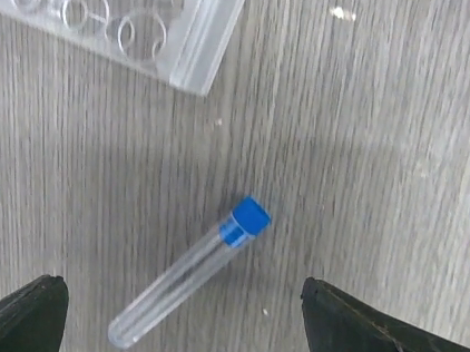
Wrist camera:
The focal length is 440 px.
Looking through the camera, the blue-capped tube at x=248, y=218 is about sixteen centimetres away.
